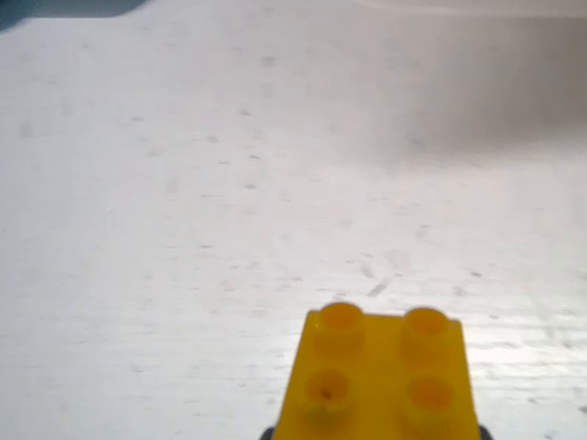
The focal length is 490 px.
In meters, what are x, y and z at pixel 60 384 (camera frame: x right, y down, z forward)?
(-0.120, 0.080, 0.298)

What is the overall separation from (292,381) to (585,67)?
132 mm

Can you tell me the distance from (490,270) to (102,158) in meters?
0.181

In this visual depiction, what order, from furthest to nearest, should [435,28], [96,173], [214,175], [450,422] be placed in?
[96,173] → [214,175] → [435,28] → [450,422]

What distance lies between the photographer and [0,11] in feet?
0.514

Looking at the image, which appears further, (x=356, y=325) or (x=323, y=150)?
(x=323, y=150)

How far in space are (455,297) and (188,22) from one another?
0.491 feet

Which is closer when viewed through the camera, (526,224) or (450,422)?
(450,422)

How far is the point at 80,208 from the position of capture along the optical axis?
260mm

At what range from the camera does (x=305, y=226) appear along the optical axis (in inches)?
8.10

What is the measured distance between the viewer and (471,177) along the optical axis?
0.170 meters

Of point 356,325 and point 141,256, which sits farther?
point 141,256

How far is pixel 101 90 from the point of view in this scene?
0.236 m

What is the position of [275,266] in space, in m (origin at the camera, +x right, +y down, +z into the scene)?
(-0.006, 0.018, 0.217)

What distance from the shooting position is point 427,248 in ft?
0.604

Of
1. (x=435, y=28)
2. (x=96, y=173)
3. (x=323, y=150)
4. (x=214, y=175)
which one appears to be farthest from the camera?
(x=96, y=173)

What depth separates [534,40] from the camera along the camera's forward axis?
149mm

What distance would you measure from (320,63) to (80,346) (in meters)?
0.192

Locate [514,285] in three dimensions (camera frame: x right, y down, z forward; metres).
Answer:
(0.082, 0.022, 0.173)

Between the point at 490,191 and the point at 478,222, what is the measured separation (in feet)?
0.039

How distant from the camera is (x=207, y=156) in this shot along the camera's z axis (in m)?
0.219

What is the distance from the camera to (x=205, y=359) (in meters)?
0.248

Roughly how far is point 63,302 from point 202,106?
132 millimetres
